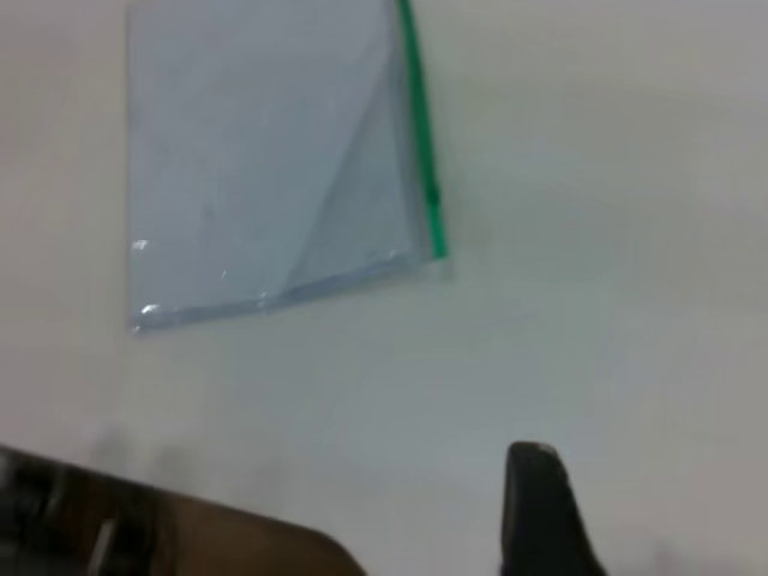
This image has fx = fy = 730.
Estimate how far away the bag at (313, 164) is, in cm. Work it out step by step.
True size ≈ 24.2 cm
Endpoints: (127, 166), (434, 163)
Size in pixels = sqrt((434 - 127)^2 + (166 - 163)^2) = 307 px
Depth = focal length * true size / size in pixels = 730 * 24.2 / 307 = 57.5 cm
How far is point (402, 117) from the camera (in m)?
0.532
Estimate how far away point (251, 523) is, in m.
0.458
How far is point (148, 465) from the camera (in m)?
0.489
